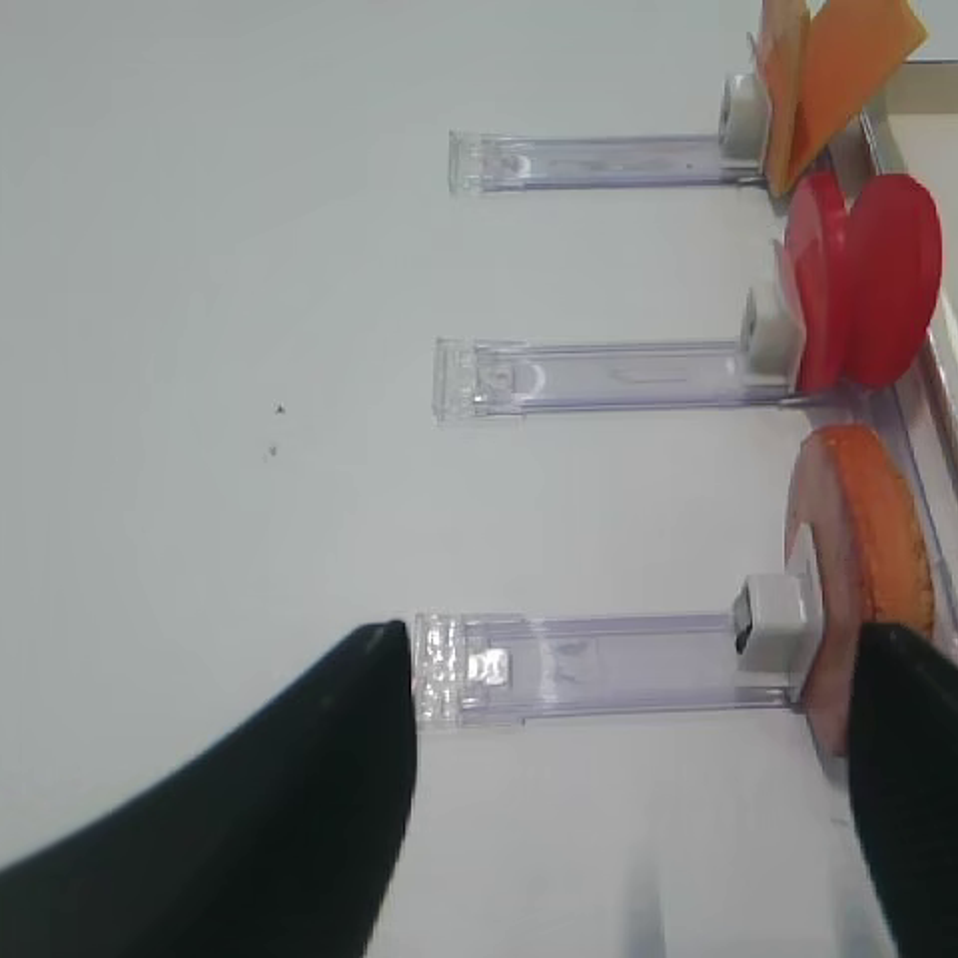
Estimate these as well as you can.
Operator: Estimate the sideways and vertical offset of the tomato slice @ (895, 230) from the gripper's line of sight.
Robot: Needs 0.098 meters right and 0.010 meters up to point at the tomato slice @ (895, 230).
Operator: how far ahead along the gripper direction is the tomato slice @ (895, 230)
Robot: 0.248 meters from the fingertips.
